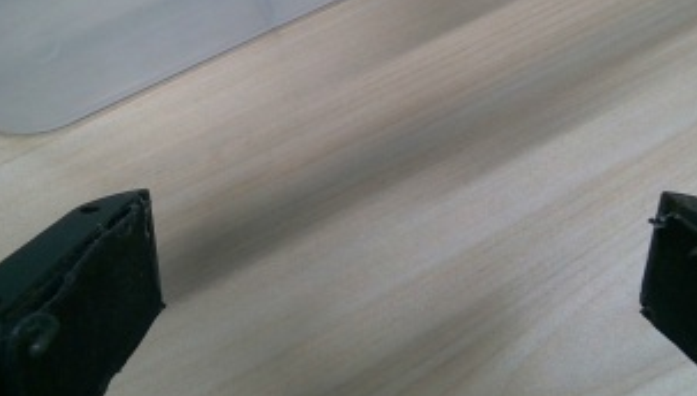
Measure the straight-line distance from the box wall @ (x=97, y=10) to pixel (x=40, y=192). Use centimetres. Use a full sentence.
The direct distance between the box wall @ (x=97, y=10) and pixel (x=40, y=192) works out to 5.9 centimetres.
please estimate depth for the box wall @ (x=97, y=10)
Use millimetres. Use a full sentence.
The camera sees the box wall @ (x=97, y=10) at a depth of 154 millimetres.
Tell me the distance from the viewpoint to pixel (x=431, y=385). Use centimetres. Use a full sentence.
In this image, the depth of pixel (x=431, y=385) is roughly 12.6 centimetres.
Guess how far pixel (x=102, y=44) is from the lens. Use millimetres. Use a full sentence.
From the lens, pixel (x=102, y=44) is about 151 millimetres away.
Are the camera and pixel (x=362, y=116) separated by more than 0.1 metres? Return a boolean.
True
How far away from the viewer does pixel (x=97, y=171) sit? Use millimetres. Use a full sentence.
From the lens, pixel (x=97, y=171) is about 142 millimetres away.
